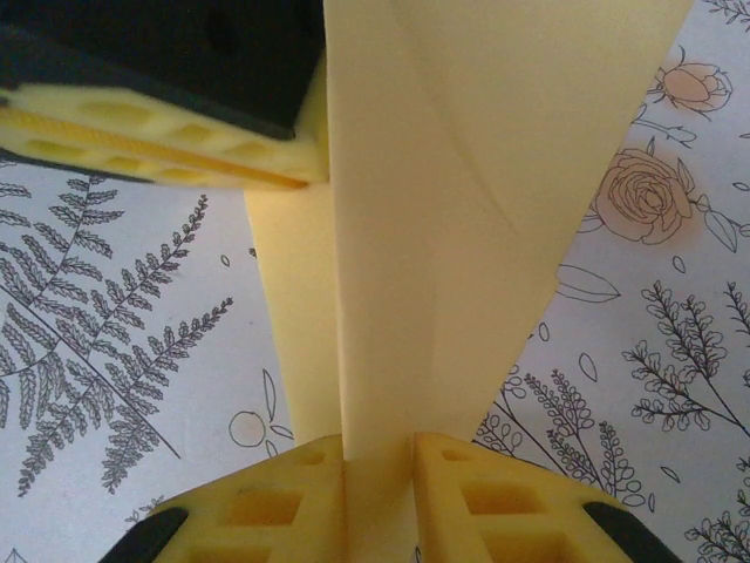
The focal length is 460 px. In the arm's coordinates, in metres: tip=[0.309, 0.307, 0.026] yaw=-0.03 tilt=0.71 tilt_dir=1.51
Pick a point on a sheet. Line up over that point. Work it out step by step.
Sheet: at (457, 199)
Where the gripper would land: (384, 455)
Error right in the picture: about 0.017 m
Error up in the picture: about 0.056 m
Picture right, in the arm's axes = (cos(yaw), sin(yaw)) = (cos(-0.03), sin(-0.03)) = (1.000, -0.030)
Picture up, in the arm's axes = (-sin(yaw), cos(yaw)) = (0.030, 1.000)
Move = error right * picture right + error up * picture up = 0.017 * (1.000, -0.030) + 0.056 * (0.030, 1.000) = (0.019, 0.055) m
Target = tip + move = (0.309, 0.307) + (0.019, 0.055) = (0.328, 0.362) m
Length of the move = sqrt(0.019^2 + 0.055^2) = 0.058 m
Lined up before moving (within 0.02 m)? 0.058 >= 0.02, so no
